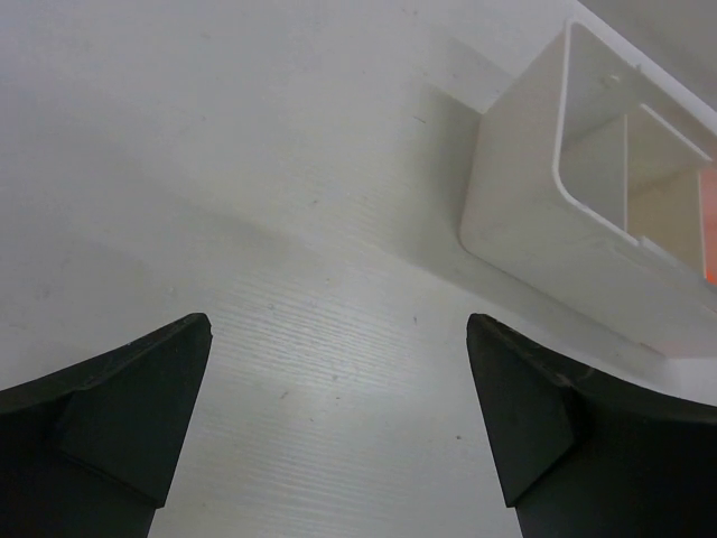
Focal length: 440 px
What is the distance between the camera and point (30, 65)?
The depth is 208 mm.

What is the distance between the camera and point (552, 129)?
The depth is 233 mm.

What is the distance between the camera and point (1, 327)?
The depth is 177 mm.

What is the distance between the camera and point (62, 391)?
The depth is 80 mm.

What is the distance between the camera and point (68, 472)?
The depth is 76 mm.

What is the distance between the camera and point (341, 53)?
The depth is 300 mm.

